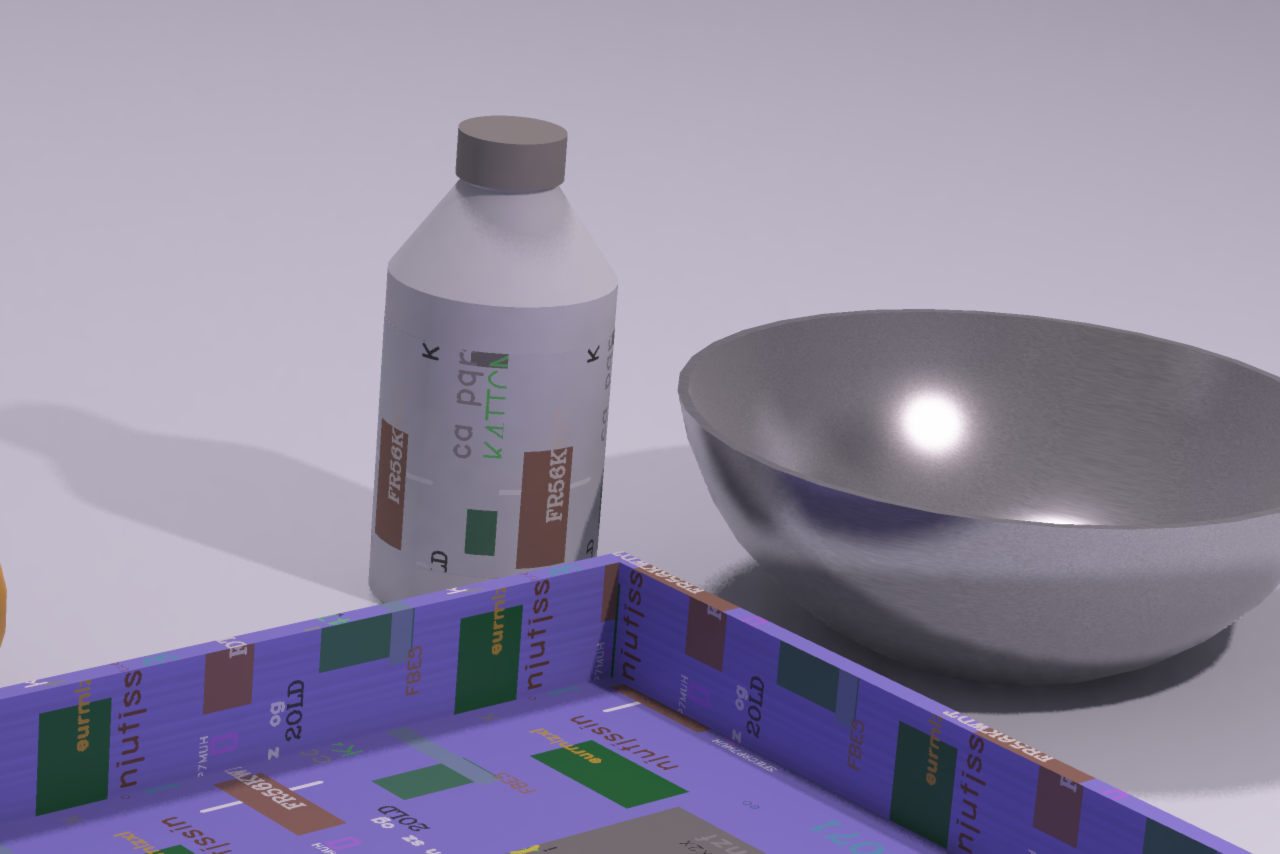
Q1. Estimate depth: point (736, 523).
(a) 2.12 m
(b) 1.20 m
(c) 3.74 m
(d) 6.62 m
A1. (b)

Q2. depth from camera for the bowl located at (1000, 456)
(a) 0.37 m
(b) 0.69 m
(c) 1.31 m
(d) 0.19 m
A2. (c)

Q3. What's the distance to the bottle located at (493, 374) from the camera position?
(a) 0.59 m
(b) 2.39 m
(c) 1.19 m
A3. (c)

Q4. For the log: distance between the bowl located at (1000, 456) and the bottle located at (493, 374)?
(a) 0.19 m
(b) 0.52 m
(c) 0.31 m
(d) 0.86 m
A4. (a)

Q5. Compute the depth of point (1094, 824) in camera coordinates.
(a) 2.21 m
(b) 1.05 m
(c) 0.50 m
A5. (b)

